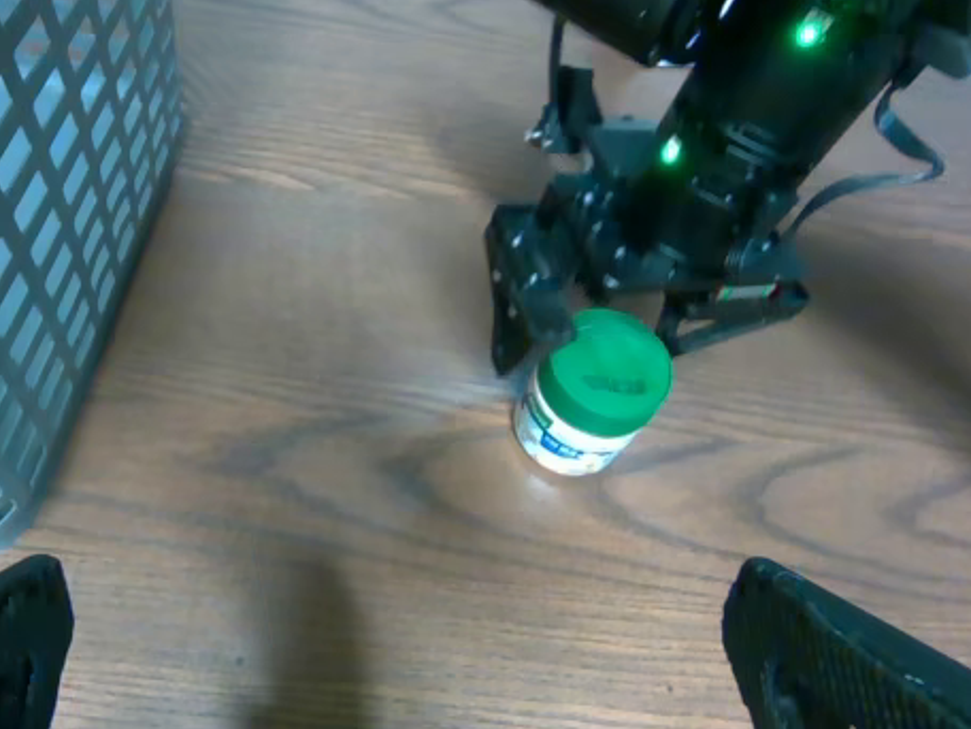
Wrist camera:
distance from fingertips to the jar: 25.9 cm
